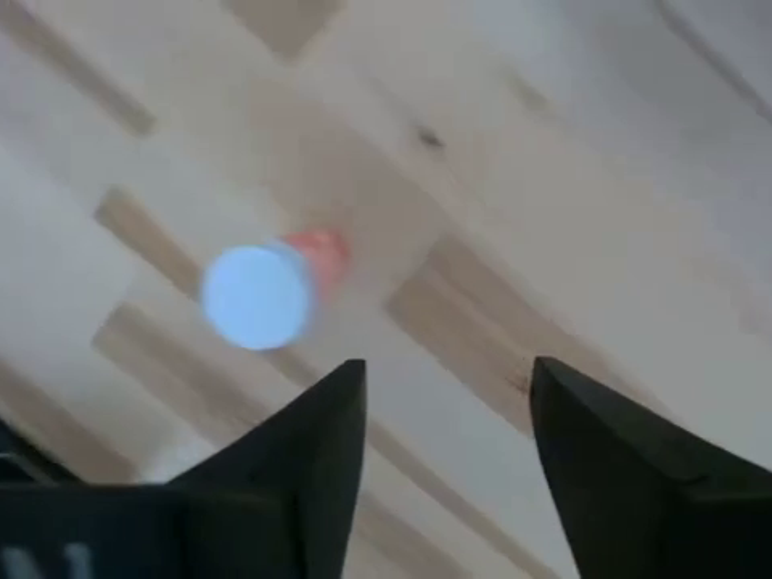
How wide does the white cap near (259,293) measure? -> 28 millimetres or so.
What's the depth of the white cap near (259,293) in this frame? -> About 125 millimetres from the camera.
